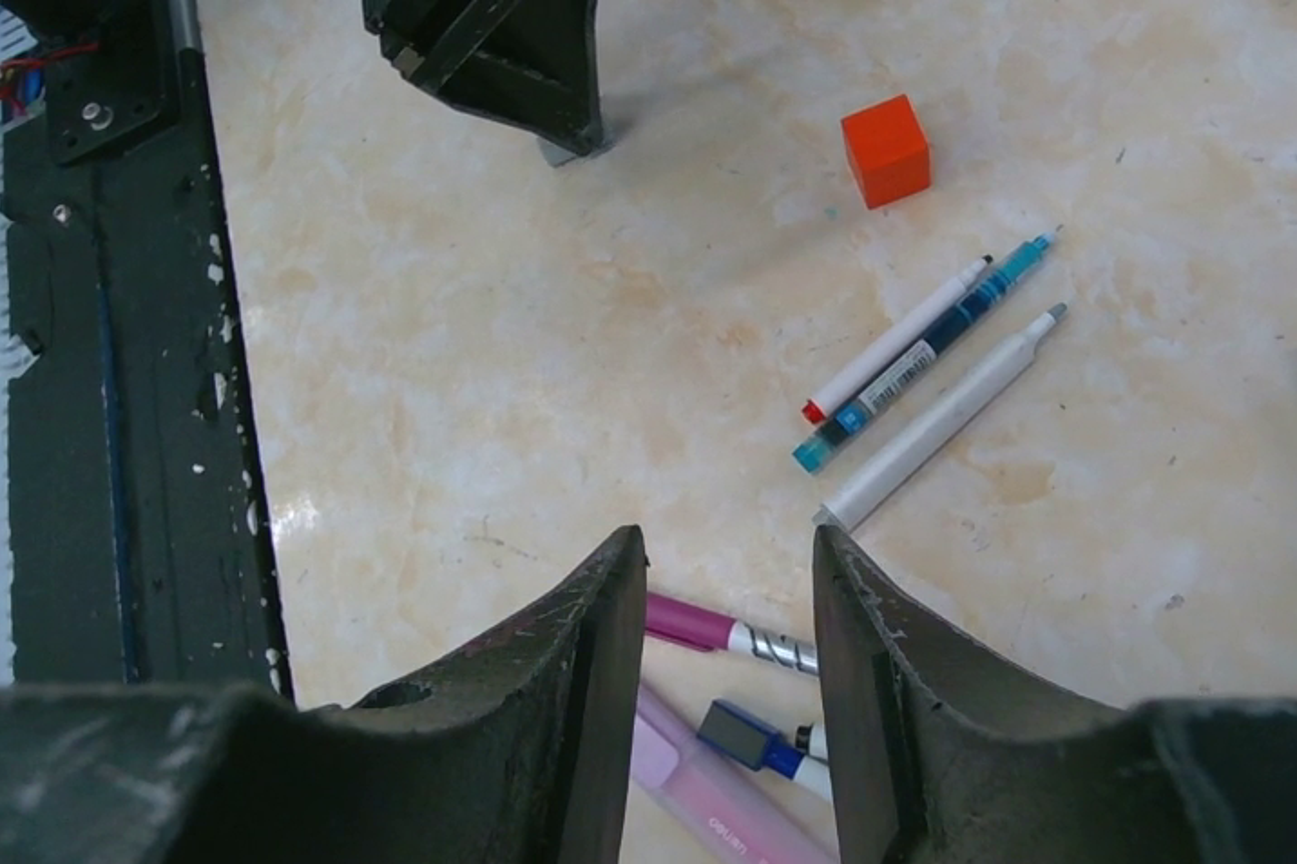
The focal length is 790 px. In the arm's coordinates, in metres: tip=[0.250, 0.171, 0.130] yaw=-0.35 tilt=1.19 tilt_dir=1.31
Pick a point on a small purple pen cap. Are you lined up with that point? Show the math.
Small purple pen cap: pixel (678, 620)
Going straight down, the gripper lands at: (807, 609)
Offset right in the image ~ -0.042 m
Offset up in the image ~ -0.004 m
Image right, in the arm's axes = (cos(yaw), sin(yaw)) = (cos(-0.35), sin(-0.35)) = (0.939, -0.343)
Image up, in the arm's axes = (-sin(yaw), cos(yaw)) = (0.343, 0.939)
Move = offset right * image right + offset up * image up = -0.042 * (0.939, -0.343) + (-0.004) * (0.343, 0.939) = (-0.041, 0.011) m
New position = tip + move = (0.250, 0.171) + (-0.041, 0.011) = (0.209, 0.182) m
Length of the move = sqrt((-0.041)**2 + 0.011**2) = 0.042 m
Lined up (within 0.02 m)? 0.042 >= 0.02, so no
